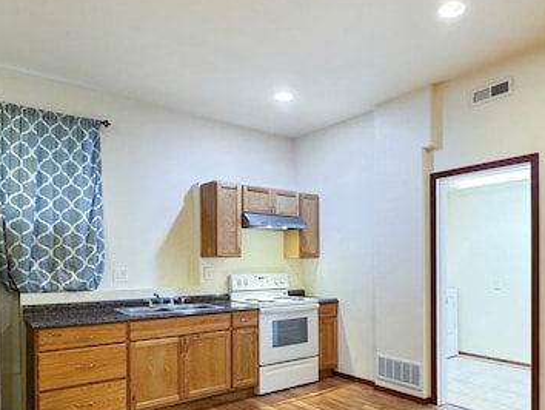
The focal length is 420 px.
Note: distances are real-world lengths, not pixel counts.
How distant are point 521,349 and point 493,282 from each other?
895 millimetres

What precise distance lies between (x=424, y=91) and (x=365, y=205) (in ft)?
4.32

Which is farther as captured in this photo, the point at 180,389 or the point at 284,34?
the point at 180,389

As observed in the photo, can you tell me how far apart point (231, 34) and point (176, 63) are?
71 cm

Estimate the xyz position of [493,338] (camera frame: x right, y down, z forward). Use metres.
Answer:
(2.91, 1.75, 5.02)

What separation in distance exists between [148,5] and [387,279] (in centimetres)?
298

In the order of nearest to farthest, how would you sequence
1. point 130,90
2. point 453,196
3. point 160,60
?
point 160,60, point 130,90, point 453,196

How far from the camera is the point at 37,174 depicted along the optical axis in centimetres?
396

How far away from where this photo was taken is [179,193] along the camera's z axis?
4.72 metres

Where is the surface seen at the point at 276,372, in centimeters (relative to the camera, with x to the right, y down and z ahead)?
(6, 173, 423)

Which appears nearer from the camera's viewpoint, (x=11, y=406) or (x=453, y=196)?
(x=11, y=406)

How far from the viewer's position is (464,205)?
5.59 meters

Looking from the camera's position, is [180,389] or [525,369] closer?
[180,389]

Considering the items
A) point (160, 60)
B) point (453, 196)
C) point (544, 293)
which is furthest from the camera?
point (453, 196)

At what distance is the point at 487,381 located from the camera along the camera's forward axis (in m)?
4.14

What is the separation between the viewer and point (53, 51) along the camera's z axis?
3642 millimetres

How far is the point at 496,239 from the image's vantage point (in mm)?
5134

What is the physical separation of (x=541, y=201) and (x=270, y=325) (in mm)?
2733

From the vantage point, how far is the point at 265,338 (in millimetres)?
4204

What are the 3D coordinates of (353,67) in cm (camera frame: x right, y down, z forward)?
(70, -113, 359)

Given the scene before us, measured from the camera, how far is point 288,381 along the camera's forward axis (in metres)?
4.29

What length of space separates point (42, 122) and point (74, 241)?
3.40 ft

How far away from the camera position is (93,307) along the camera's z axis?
4.03 metres
